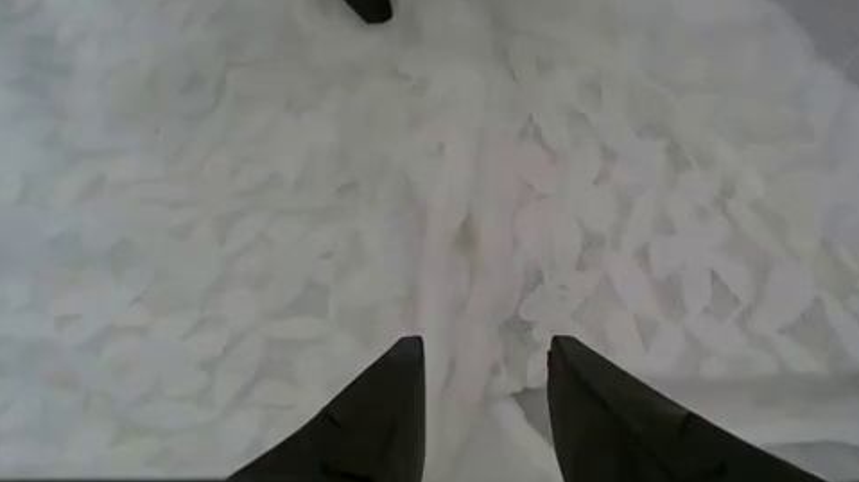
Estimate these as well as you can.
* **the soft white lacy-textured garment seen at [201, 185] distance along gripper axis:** 11 cm.
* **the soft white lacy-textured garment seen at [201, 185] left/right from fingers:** Left by 9 cm.
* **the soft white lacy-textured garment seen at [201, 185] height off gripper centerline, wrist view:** Up by 1 cm.
